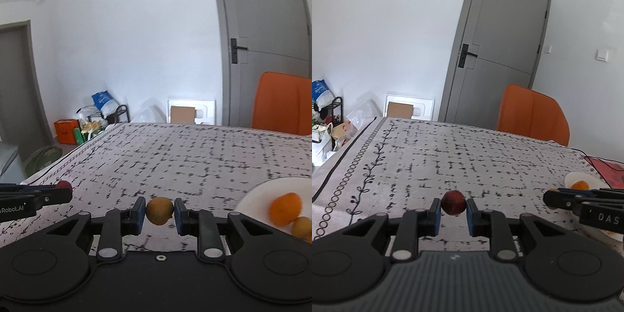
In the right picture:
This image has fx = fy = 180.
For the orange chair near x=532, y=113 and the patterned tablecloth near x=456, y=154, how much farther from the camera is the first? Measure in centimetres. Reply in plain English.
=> The distance from the camera to the orange chair near x=532, y=113 minus the distance to the patterned tablecloth near x=456, y=154 comes out to 49.4 cm.
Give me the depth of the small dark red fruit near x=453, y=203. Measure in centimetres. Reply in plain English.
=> Measured from the camera, the small dark red fruit near x=453, y=203 is 13.4 cm away.
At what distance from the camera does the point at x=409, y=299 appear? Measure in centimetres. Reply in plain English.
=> The point at x=409, y=299 has a depth from the camera of 3.6 cm.
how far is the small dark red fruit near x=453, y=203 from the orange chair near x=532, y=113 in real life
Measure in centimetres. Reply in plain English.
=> The actual distance between the orange chair near x=532, y=113 and the small dark red fruit near x=453, y=203 is close to 83.6 cm.
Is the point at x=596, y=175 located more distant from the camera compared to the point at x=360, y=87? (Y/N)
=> N
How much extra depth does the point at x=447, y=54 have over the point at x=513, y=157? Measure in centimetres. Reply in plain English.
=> The additional distance from the camera to the point at x=447, y=54, beyond the point at x=513, y=157, is 101.7 cm.
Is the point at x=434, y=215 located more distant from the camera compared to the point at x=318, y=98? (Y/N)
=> N
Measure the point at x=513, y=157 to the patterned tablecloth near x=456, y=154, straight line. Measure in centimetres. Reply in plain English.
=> The distance from the point at x=513, y=157 to the patterned tablecloth near x=456, y=154 is 14.0 cm.
